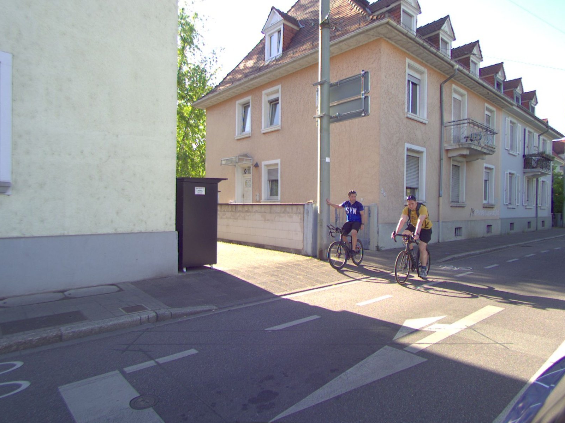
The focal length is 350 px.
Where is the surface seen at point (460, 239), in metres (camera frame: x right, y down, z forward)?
(8.02, 1.20, 16.32)

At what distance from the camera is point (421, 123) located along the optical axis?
46.3ft

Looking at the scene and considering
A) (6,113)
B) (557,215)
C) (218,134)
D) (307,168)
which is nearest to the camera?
(6,113)

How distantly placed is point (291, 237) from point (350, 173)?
13.4 feet

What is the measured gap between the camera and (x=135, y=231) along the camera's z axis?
6514 millimetres

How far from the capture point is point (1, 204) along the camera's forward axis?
514 cm

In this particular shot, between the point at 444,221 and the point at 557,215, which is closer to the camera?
the point at 444,221

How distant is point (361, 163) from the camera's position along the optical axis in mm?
12855

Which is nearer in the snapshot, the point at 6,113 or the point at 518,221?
the point at 6,113

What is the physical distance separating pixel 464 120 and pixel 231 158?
1043cm

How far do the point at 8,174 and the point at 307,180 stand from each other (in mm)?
10960

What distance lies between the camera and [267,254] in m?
9.81

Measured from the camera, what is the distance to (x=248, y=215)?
12.2 meters

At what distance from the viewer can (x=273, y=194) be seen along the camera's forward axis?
17035 mm

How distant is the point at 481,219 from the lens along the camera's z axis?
61.4 feet

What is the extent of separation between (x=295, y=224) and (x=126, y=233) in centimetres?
522

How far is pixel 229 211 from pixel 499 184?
16.2 meters

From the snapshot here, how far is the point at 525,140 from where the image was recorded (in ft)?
79.1

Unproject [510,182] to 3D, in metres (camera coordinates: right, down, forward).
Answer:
(13.62, -1.69, 21.82)

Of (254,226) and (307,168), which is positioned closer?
(254,226)

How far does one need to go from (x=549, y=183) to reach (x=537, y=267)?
23.9 metres

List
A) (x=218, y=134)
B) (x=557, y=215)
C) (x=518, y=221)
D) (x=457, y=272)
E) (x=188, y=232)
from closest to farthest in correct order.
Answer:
1. (x=188, y=232)
2. (x=457, y=272)
3. (x=218, y=134)
4. (x=518, y=221)
5. (x=557, y=215)

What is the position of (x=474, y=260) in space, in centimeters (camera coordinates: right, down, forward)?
(574, 141, 1087)
